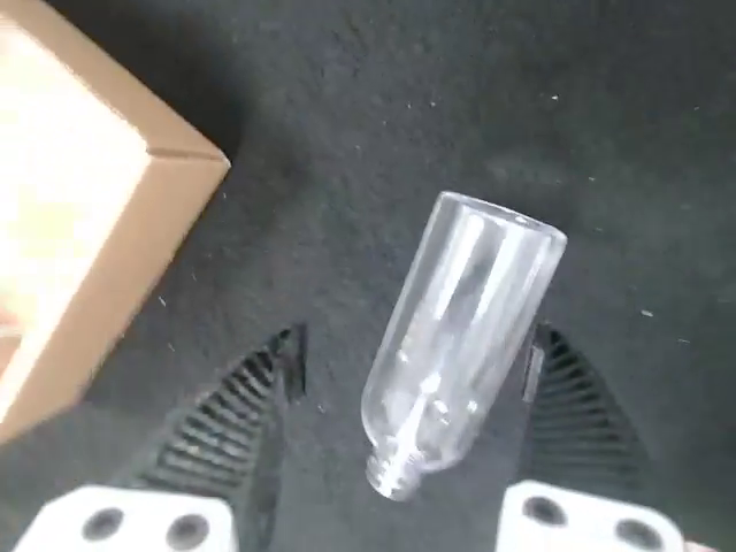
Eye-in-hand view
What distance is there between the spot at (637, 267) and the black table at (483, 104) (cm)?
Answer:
~7.5 centimeters
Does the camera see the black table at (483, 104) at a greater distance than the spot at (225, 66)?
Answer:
no
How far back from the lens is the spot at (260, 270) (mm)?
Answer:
~217 millimeters
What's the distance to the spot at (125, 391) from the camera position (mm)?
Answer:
~253 millimeters
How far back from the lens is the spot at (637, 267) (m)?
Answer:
~0.173 meters
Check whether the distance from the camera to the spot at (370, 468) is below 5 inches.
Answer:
no
